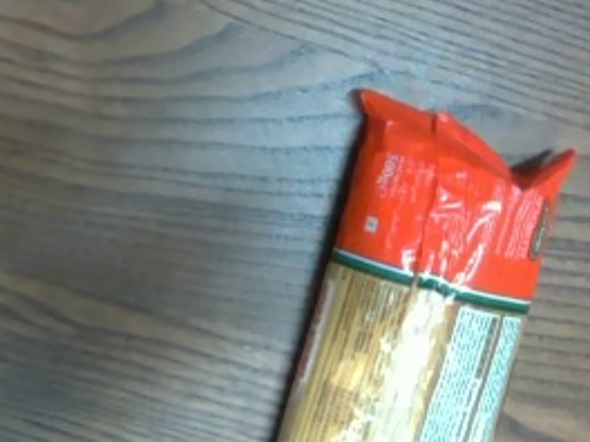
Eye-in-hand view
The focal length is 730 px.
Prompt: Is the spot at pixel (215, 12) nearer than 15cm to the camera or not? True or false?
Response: false

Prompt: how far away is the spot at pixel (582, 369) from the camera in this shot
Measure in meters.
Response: 0.332m or so.

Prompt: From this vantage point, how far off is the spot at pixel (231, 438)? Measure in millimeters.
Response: Maybe 308mm.

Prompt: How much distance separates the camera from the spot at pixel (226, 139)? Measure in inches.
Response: Somewhere near 11.7in.

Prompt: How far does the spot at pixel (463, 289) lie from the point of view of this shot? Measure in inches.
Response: Maybe 11.0in.

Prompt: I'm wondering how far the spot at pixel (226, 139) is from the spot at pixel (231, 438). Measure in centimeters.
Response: My estimate is 12.4cm.

